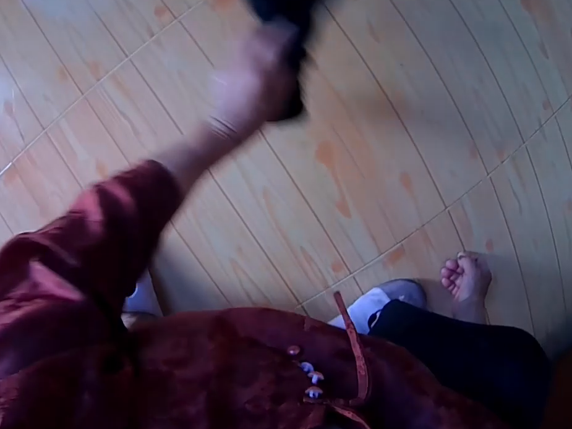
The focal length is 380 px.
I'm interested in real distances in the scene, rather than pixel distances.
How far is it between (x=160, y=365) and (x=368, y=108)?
47.3cm

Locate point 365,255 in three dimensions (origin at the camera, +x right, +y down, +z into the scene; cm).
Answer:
(13.7, 7.0, 63.7)

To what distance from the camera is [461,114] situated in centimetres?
58.3

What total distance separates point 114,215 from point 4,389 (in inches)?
7.31

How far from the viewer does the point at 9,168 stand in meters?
0.565

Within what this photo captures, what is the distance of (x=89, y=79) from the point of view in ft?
1.753

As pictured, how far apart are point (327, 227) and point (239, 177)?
164 millimetres

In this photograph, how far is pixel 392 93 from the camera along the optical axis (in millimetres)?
569

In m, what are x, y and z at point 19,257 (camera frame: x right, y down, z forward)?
(-0.208, 0.040, 0.248)

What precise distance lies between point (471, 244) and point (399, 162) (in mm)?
220

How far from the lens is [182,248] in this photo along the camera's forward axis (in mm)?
617

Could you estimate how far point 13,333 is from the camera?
7.57 inches

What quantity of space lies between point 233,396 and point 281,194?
15.40 inches

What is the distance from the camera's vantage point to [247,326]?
1.054 ft

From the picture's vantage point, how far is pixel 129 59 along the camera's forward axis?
1.742ft

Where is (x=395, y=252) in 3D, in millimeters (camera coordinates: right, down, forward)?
(192, 68, 642)

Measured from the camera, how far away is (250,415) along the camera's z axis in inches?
8.81
